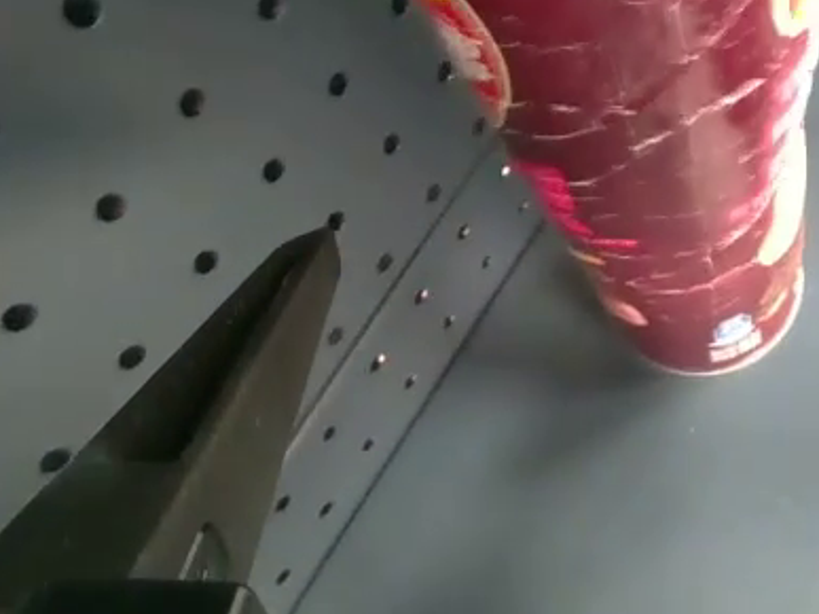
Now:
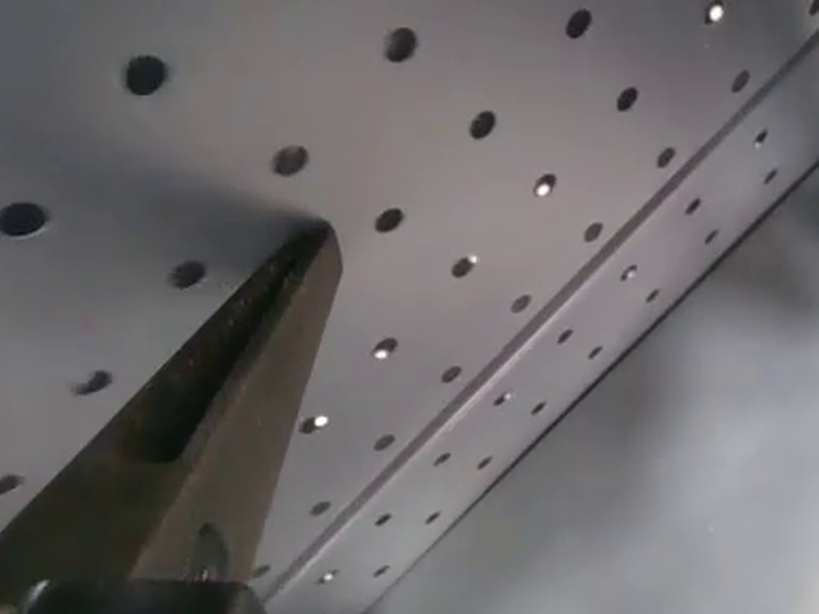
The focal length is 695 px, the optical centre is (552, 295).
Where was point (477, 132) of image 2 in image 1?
[204, 264]
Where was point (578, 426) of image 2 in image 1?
[376, 517]
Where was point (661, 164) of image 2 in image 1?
[383, 268]
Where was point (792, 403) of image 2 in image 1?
[549, 442]
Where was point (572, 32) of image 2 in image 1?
[269, 175]
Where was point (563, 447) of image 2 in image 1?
[366, 540]
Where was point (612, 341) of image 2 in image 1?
[388, 430]
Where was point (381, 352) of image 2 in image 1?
hidden
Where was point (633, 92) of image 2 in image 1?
[338, 213]
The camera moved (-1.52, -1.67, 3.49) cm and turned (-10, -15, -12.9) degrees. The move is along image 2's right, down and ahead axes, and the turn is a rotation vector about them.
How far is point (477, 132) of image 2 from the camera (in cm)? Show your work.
In image 1: (204, 264)
Lens distortion: small
With the camera's turn undone = (204, 264) rotated by (10, 15, 12.9) degrees = (429, 95)
Disparity in x = 429 - 477 = -48 px
Pixels from centre = 429 - 552 = -123 px
Depth = (focal length * move right - pixels from centre * move ahead) / disparity = (695 * (-1.52) - (-123) * 3.49) / (-48) = (-1056.4 - (-429.27)) / (-48) = -627.13 / (-48) = 13.1 cm
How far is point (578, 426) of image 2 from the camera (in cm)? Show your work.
In image 1: (376, 517)
Lens distortion: small
With the camera's turn undone = (376, 517) rotated by (10, 15, 12.9) degrees = (535, 362)
Disparity in y = 362 - 426 = -64 px
Pixels from centre = 362 - 295 = 67 px
Depth = (focal length * move down - pixels from centre * move ahead) / disparity = (695 * (-1.67) - 67 * 3.49) / (-64) = (-1160.65 - 233.83) / (-64) = -1394.48 / (-64) = 21.8 cm
